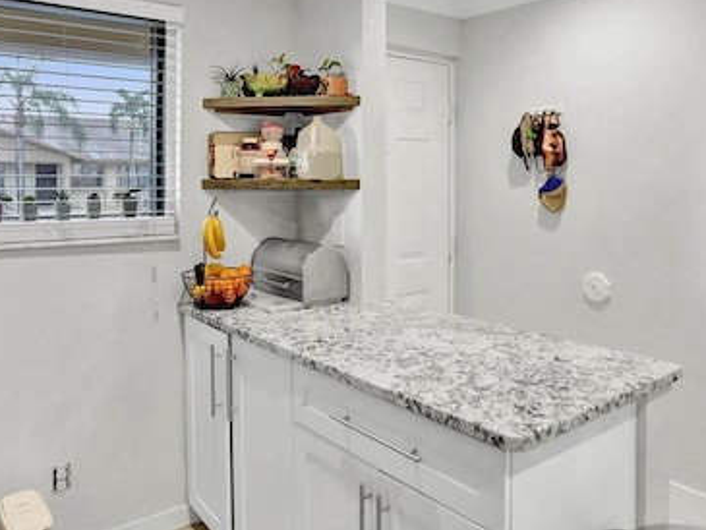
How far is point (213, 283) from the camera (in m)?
2.451
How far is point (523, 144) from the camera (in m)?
3.168
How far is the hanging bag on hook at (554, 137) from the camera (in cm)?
306.6
